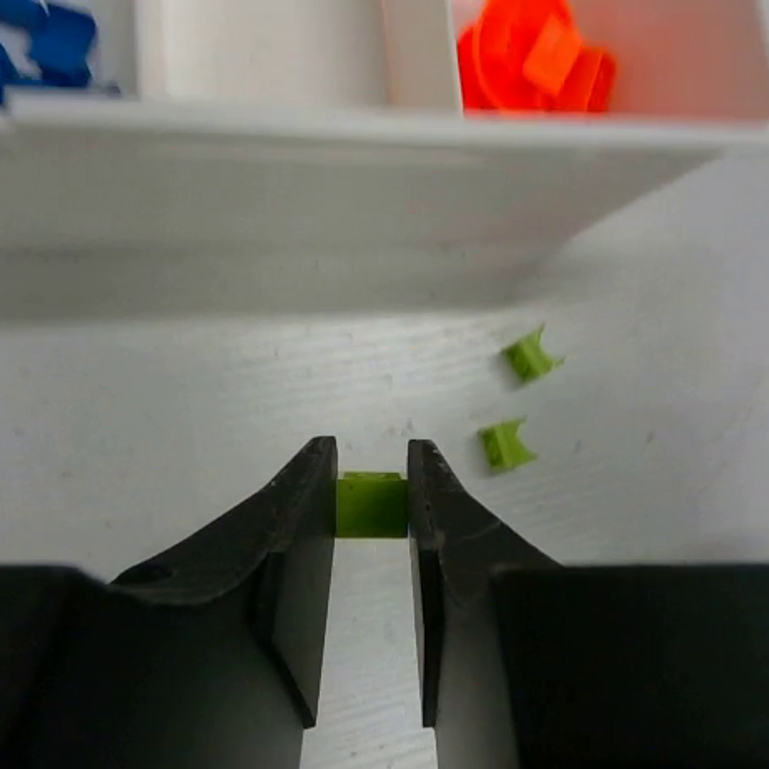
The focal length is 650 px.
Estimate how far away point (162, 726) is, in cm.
4.7
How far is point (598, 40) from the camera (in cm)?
25.5
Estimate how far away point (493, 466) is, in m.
0.244
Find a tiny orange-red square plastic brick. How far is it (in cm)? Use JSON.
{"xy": [558, 47], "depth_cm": 23.0}
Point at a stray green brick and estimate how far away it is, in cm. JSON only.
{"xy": [373, 498], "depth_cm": 13.4}
